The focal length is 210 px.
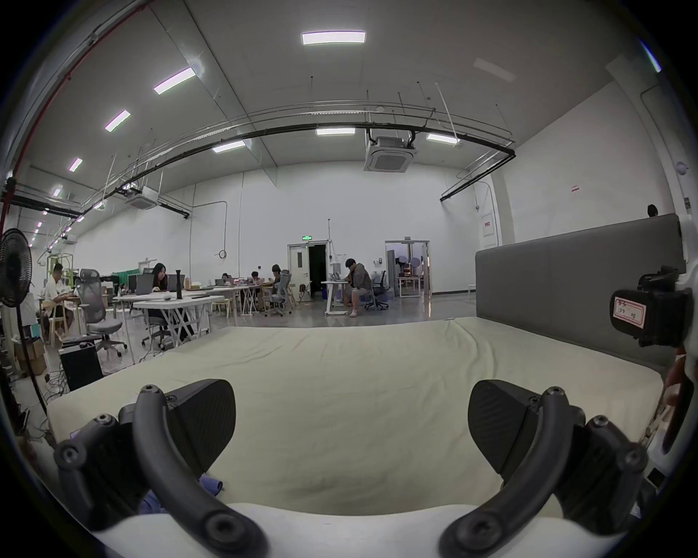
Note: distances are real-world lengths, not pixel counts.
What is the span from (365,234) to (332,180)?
7.947 feet

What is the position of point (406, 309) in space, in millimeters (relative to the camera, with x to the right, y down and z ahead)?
(1413, 732, 4961)

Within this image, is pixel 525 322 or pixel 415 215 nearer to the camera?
pixel 525 322

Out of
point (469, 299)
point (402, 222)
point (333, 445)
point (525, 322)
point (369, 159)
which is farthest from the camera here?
point (402, 222)

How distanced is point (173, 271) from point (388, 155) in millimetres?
9067

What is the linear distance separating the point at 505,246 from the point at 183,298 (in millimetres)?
2147

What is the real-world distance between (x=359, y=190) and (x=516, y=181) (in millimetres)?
6003

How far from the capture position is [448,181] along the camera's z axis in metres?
7.199

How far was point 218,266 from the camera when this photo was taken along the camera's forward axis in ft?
22.585

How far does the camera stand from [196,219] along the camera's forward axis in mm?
6821

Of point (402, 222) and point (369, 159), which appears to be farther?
point (402, 222)

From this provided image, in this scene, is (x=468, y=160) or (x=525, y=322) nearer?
(x=525, y=322)

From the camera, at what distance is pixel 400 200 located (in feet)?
23.653

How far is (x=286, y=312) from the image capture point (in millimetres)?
4893

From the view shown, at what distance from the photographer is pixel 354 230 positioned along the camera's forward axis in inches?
282.50

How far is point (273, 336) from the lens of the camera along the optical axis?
1179 mm

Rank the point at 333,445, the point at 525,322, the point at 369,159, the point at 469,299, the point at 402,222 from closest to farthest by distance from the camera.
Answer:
the point at 333,445
the point at 525,322
the point at 369,159
the point at 469,299
the point at 402,222

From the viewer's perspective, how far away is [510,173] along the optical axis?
558.4 centimetres

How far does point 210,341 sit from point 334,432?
1.008m

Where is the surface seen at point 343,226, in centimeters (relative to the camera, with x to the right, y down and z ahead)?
(-21.3, -188.3, 715.6)

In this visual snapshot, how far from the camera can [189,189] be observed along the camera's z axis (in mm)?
6761

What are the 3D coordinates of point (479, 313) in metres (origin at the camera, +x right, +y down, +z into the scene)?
(0.984, 0.258, 1.362)

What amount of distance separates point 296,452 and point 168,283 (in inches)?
111.62
